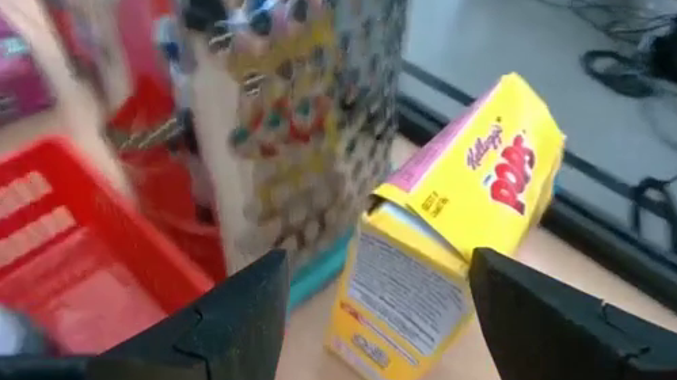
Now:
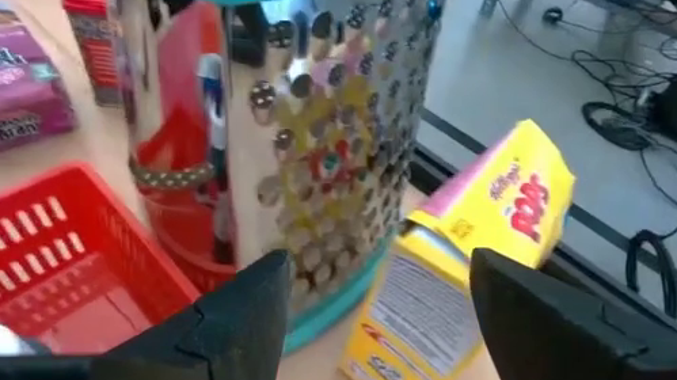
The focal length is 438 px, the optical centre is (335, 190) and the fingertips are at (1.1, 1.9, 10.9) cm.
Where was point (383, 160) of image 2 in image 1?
[363, 107]
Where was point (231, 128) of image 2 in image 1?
[195, 80]
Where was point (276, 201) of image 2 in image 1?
[250, 153]
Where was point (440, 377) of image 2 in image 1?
[422, 357]
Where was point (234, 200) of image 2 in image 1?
[207, 156]
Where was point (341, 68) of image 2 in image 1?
[302, 3]
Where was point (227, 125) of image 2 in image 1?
[190, 79]
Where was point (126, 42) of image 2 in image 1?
[82, 11]
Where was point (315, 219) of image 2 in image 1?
[295, 172]
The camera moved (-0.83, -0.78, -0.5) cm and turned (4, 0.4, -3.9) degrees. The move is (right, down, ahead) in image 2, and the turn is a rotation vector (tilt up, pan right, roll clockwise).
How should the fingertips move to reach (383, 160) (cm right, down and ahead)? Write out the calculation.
In image 1: (363, 107)
Lens distortion: small
Corrected for the turn = (363, 107) rotated by (-4, -0.4, 3.9) degrees = (364, 140)
Disparity in y = 140 - 160 = -20 px
Pixels from centre = 140 - 190 = -50 px
Depth = (focal length × move down - pixels from centre × move ahead) / disparity = (438 × (-0.78) - (-50) × (-0.5)) / (-20) = (-341.64 - 25) / (-20) = -366.64 / (-20) = 18.3 cm
Right of the camera = (x - centre x) × depth / focal length = (383 - 335) × 18.3 / 438 = 2.0 cm
Down from the camera = (y - centre y) × depth / focal length = (160 - 190) × 18.3 / 438 = -1.3 cm
Offset = (right, down, depth) - fingertips = (2.0, -1.3, 18.3) - (1.1, 1.9, 10.9) = (0.9, -3.2, 7.4) cm
Would the fingertips close on that exact spot? no
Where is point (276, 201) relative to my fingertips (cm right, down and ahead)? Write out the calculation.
In image 1: (250, 153)
Lens distortion: small
Corrected for the turn = (250, 153) rotated by (-4, -0.4, 3.9) degrees = (249, 178)
Disparity in x = 249 - 276 = -27 px
Pixels from centre = 249 - 335 = -86 px
Depth = (focal length × move right - pixels from centre × move ahead) / disparity = (438 × (-0.83) - (-86) × (-0.5)) / (-27) = (-363.54 - 43) / (-27) = -406.54 / (-27) = 15.1 cm
Right of the camera = (x - centre x) × depth / focal length = (276 - 335) × 15.1 / 438 = -2.0 cm
Down from the camera = (y - centre y) × depth / focal length = (201 - 190) × 15.1 / 438 = 0.4 cm
Offset = (right, down, depth) - fingertips = (-2.0, 0.4, 15.1) - (1.1, 1.9, 10.9) = (-3.1, -1.5, 4.2) cm
Would the fingertips close on that exact spot? no
